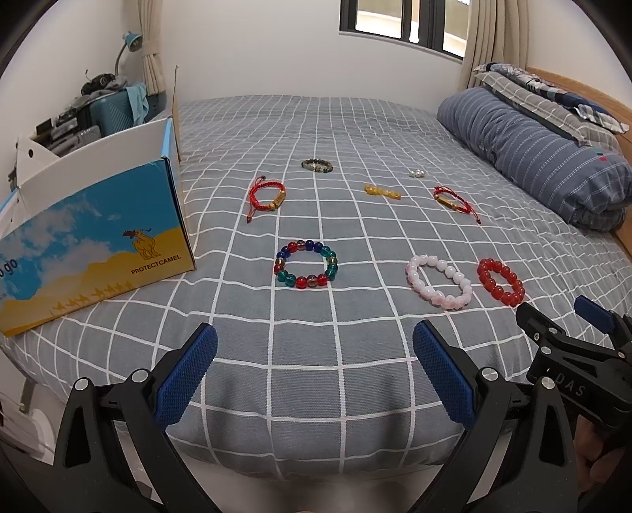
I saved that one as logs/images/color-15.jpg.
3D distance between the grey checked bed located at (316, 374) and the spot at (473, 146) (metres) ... 1.020
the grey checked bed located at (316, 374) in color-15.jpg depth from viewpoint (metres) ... 0.152
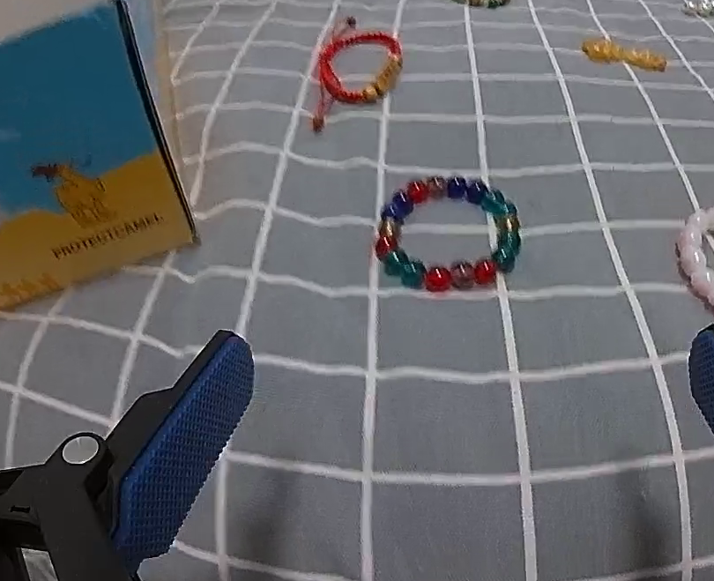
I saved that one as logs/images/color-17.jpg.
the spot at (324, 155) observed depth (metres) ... 0.261
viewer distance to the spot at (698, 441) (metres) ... 0.148
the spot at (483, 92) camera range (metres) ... 0.280
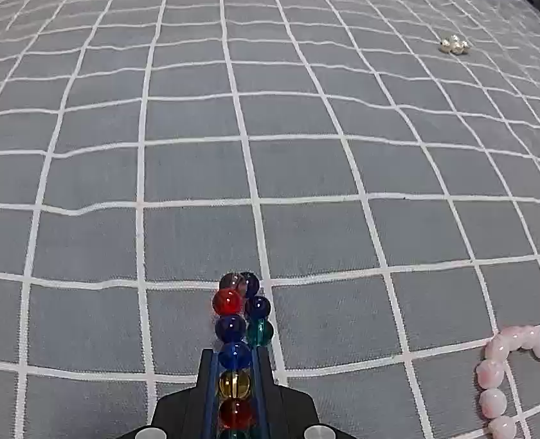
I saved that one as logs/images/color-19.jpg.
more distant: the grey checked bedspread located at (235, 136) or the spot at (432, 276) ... grey checked bedspread located at (235, 136)
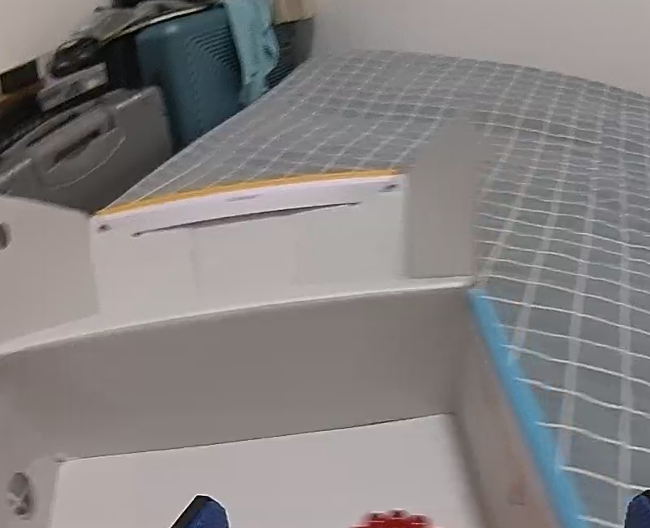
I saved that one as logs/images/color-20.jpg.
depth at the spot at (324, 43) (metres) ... 1.281
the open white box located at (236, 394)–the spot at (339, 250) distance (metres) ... 0.230
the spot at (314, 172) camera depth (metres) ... 0.776
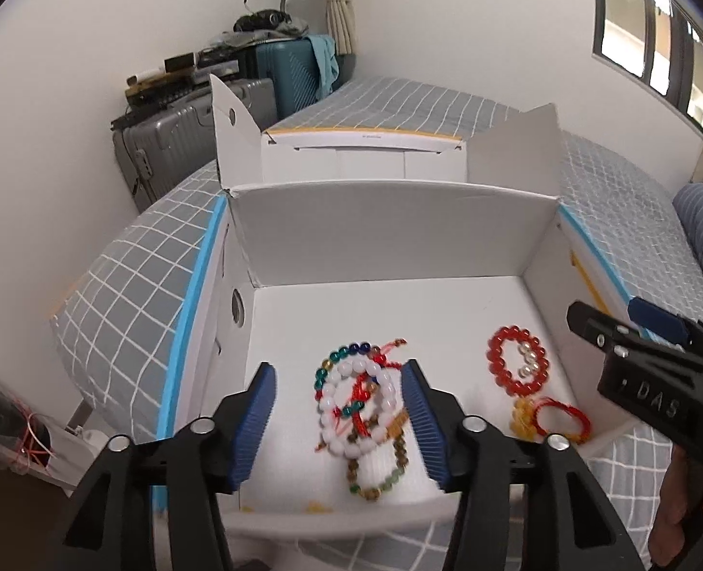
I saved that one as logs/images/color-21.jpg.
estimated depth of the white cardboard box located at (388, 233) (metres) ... 0.276
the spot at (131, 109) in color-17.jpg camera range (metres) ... 0.178
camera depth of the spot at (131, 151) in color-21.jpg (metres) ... 0.518
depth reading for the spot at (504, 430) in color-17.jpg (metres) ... 0.167
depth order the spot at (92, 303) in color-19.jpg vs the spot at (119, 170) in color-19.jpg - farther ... spot at (119, 170) in color-19.jpg
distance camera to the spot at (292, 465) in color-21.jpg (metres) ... 0.197
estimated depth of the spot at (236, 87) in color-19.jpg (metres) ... 0.221
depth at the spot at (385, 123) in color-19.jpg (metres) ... 0.219
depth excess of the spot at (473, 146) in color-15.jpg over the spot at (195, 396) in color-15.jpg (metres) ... 0.612
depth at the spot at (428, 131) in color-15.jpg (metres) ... 0.857
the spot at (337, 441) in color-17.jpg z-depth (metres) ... 0.175
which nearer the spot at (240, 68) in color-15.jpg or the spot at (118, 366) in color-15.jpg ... spot at (118, 366) in color-15.jpg
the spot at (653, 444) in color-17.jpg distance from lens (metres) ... 0.151
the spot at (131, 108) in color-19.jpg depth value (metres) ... 0.202
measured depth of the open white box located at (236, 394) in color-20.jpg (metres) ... 0.323
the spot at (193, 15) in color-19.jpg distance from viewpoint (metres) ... 0.288
